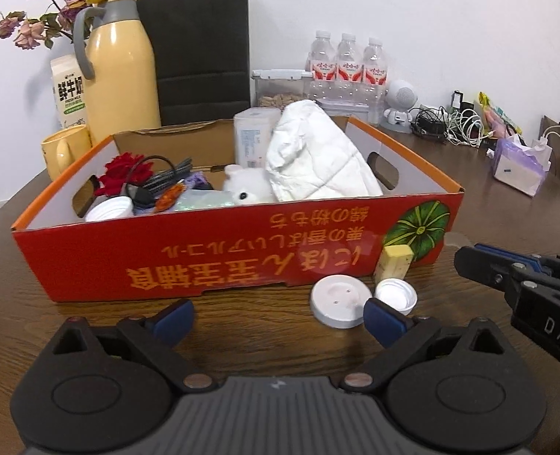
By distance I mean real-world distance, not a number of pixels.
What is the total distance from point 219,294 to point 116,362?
125 millimetres

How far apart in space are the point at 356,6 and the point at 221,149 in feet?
1.685

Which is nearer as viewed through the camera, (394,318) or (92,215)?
(394,318)

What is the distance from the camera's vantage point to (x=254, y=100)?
1.758ft

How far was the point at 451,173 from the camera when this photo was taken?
39.3 centimetres

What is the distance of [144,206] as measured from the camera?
214 millimetres

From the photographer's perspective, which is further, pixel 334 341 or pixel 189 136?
pixel 189 136

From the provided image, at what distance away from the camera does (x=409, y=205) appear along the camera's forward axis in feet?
0.529

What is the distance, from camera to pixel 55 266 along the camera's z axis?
138 mm

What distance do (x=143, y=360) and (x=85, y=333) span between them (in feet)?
0.077

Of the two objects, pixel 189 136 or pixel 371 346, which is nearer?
pixel 371 346

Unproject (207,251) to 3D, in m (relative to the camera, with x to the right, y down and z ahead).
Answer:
(-0.042, 0.014, 0.154)

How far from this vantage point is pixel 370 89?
55.5 centimetres

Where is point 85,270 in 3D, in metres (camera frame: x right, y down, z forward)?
(-0.127, 0.027, 0.144)

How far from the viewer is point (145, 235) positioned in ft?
0.453

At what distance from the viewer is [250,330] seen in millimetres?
160

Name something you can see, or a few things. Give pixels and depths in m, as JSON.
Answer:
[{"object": "cardboard box", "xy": [222, 252], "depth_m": 0.156}, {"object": "desk", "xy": [502, 193], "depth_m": 0.348}]

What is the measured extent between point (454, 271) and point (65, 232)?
290 millimetres
